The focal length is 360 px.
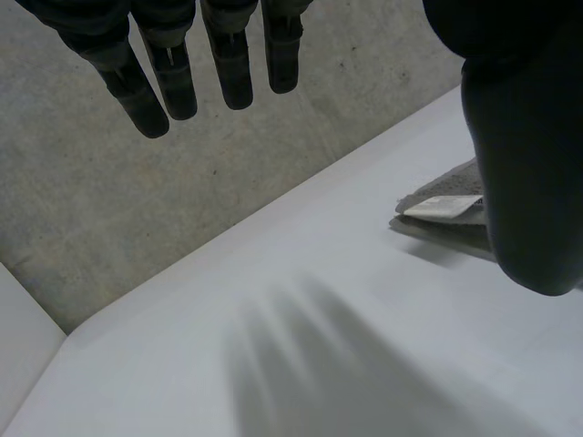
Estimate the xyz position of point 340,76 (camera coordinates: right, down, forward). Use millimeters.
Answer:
(90, -274, 671)

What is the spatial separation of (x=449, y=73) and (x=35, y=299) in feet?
2.891

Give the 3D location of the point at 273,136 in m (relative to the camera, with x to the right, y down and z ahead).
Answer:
(-0.034, -0.156, 0.653)

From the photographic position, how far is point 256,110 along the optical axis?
636mm

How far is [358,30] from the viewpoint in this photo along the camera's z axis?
66.7 centimetres

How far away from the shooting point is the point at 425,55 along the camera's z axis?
28.16 inches

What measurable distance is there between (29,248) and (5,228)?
0.044 m

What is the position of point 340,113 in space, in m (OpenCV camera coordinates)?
(0.091, -0.207, 0.683)

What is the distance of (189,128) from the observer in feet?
1.997

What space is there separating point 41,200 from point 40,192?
13 millimetres

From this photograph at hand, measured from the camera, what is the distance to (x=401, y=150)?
1.795 ft

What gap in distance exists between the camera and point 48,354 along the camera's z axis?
51.5 centimetres

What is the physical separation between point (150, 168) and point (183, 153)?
0.060 metres

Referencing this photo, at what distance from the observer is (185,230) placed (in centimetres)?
63.5

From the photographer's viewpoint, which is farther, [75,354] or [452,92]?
[452,92]

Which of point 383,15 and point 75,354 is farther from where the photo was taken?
point 383,15

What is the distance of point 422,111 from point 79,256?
684 mm

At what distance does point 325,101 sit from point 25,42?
18.89 inches

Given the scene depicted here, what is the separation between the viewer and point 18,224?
1.833 feet

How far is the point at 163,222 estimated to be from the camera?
62.2 cm
